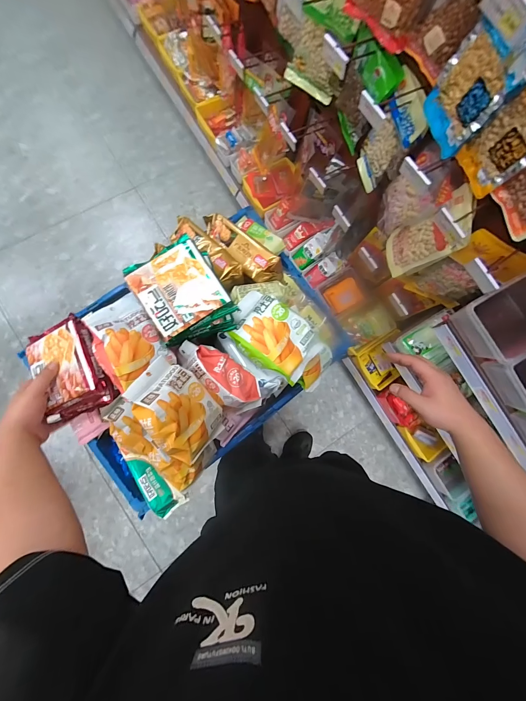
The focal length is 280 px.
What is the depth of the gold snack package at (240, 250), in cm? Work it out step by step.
Edge pixels: (204, 220), (282, 277)
Physical span ≈ 19.2 cm
Apparent span = √((282 - 204)² + (277 - 220)²) = 97 px
Distance from the camera = focal length · physical span / apparent span = 280 · 19.2 / 97 = 55.4 cm
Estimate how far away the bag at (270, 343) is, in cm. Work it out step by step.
Edge pixels: (237, 303), (312, 360)
Physical span ≈ 16.5 cm
Apparent span = √((312 - 237)² + (360 - 303)²) = 94 px
Distance from the camera = focal length · physical span / apparent span = 280 · 16.5 / 94 = 49.1 cm
